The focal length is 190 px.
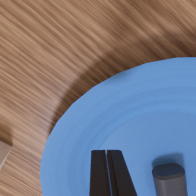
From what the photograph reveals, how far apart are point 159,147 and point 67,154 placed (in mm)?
87

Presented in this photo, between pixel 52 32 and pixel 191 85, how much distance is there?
0.378 ft

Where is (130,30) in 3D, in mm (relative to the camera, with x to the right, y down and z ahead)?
(25, -52, 147)

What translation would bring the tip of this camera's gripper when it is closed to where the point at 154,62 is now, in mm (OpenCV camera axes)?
(35, -55, 26)

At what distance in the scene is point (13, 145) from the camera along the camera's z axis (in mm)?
185

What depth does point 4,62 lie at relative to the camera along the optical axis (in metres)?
0.154

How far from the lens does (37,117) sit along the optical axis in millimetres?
174

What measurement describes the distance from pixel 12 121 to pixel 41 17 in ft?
0.321

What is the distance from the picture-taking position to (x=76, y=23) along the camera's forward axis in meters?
0.144

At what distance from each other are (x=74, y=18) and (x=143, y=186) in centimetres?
17.6

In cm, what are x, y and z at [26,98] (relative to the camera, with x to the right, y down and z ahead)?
(-6.5, 0.0, 16.6)

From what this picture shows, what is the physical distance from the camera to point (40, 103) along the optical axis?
0.168 m

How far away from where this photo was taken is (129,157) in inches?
7.34

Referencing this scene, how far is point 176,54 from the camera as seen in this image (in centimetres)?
15.4

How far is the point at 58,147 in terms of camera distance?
0.163 meters

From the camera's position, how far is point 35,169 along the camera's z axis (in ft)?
0.645

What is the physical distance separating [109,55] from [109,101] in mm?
38

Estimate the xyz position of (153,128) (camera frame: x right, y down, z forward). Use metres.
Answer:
(0.050, 0.027, 0.174)

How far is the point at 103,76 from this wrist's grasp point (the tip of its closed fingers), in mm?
72

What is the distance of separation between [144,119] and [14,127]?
0.122 metres

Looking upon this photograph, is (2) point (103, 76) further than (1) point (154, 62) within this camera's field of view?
Yes
